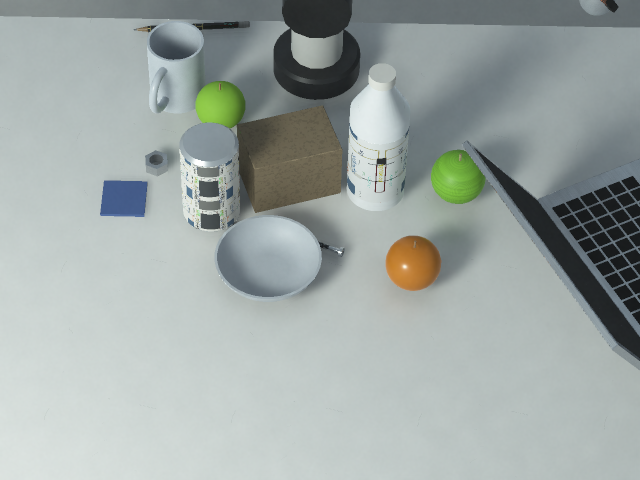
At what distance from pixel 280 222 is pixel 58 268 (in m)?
0.257

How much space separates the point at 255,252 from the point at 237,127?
147 millimetres

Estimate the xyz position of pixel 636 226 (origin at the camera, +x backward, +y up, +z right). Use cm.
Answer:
(-223.8, 1.6, 36.4)

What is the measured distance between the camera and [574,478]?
2.039 meters

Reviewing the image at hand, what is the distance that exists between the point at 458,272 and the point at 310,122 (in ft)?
0.798

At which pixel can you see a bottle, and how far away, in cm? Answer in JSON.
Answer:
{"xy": [378, 142], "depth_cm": 217.0}

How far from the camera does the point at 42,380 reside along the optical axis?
6.907 ft

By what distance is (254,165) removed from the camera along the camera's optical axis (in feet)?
7.218

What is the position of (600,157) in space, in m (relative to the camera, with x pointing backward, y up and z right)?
(-2.321, 0.098, 0.335)

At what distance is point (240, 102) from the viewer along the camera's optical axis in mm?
2309

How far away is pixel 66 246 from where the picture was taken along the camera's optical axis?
2222mm

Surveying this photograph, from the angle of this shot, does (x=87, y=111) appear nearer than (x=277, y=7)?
Yes

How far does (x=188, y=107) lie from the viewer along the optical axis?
235.0cm

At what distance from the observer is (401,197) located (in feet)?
7.455

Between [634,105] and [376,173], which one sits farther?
[634,105]

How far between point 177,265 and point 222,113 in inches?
8.10

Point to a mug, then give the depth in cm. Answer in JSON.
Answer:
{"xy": [175, 67], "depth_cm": 229.2}

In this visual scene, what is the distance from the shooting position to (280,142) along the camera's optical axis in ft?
7.291
